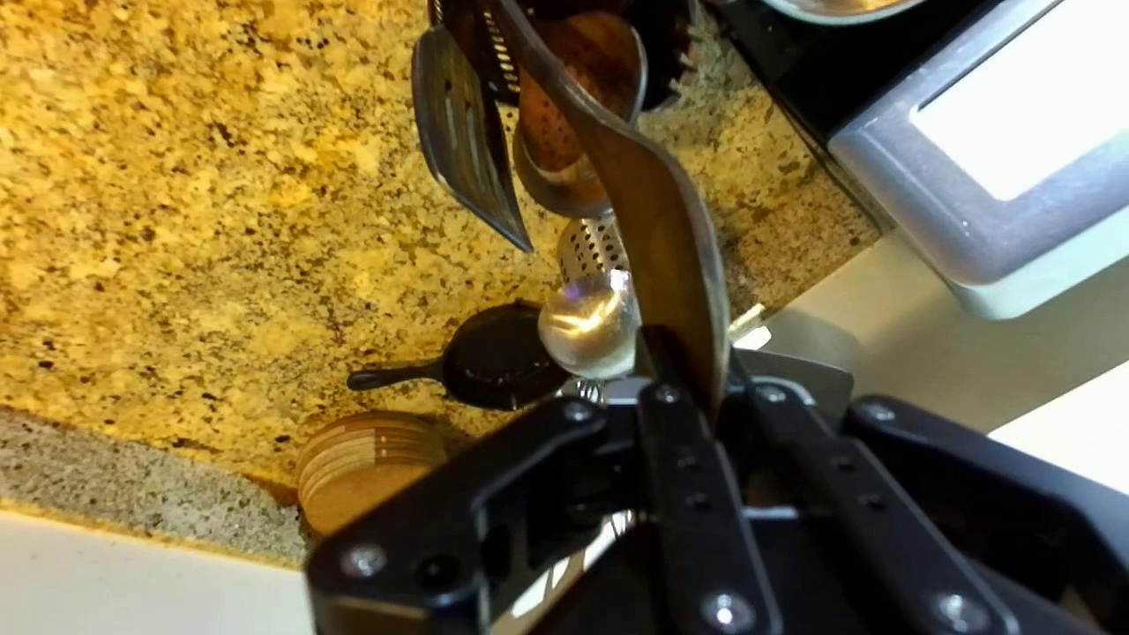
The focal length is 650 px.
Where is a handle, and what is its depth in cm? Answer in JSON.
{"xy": [370, 377], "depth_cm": 71.8}
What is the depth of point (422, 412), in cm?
80.5
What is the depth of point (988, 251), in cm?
40.1
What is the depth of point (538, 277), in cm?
69.4
